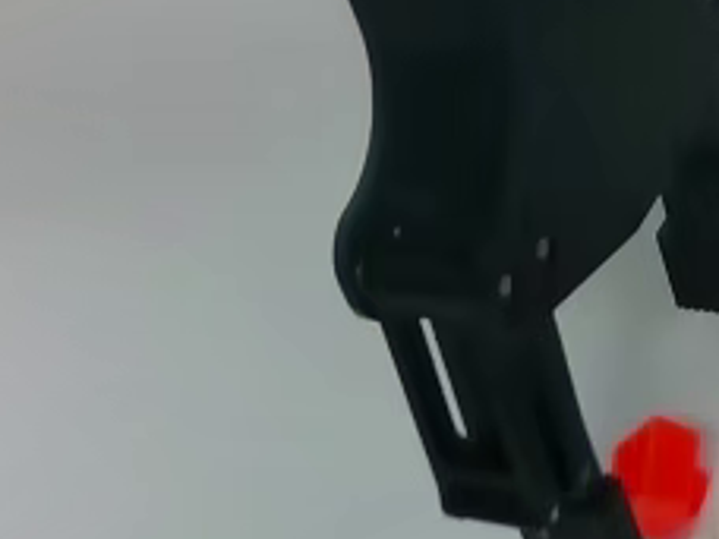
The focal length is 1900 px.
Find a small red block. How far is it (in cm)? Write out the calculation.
Location: (657, 464)
Edge pixels: (645, 425), (690, 525)
Size in the image = sqrt((690 - 645)^2 + (525 - 425)^2) = 110 px
True size ≈ 1.9 cm
Distance from the camera = focal length * true size / size in the image = 1900 * 1.9 / 110 = 32.8 cm
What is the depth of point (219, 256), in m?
0.375
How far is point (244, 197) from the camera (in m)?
0.381
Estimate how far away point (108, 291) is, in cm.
37.6
